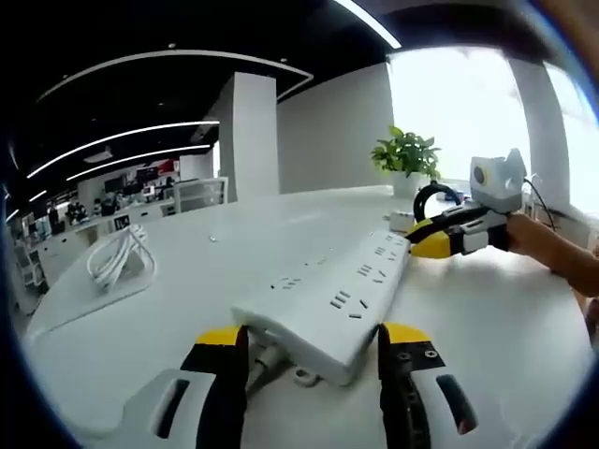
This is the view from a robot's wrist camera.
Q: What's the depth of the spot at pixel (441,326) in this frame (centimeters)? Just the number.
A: 11.2
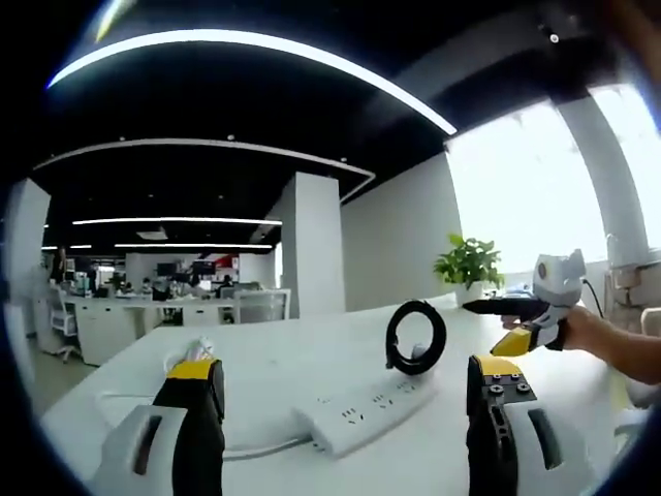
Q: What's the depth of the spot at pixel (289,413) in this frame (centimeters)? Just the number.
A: 22.5
